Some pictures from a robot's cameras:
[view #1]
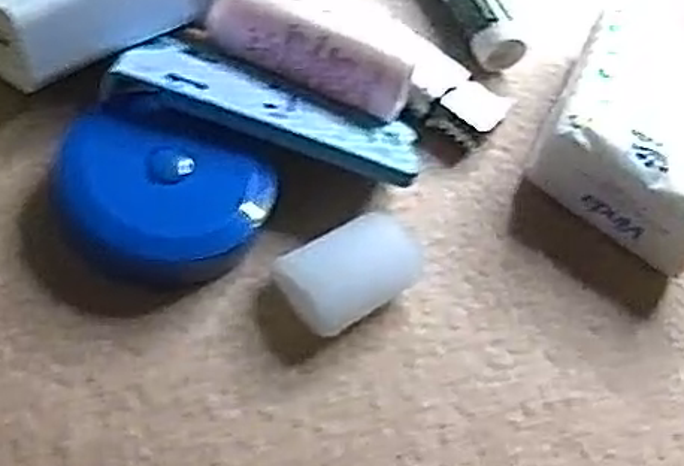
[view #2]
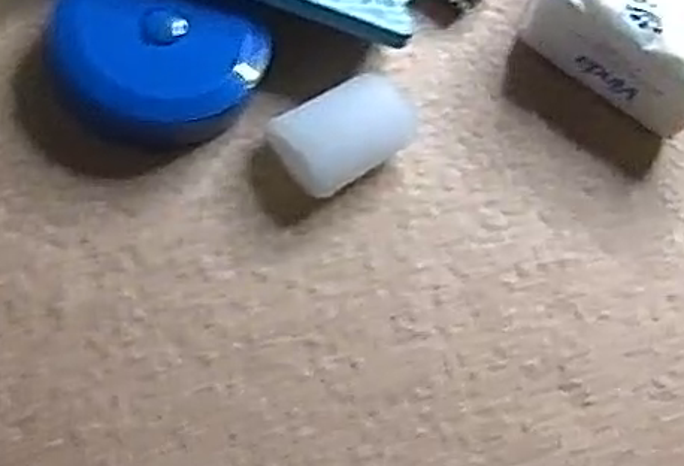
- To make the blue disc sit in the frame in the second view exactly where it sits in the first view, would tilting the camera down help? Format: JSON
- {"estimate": "no"}
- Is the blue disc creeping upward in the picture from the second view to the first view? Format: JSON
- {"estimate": "no"}
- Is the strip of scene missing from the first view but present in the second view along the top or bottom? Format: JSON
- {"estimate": "bottom"}
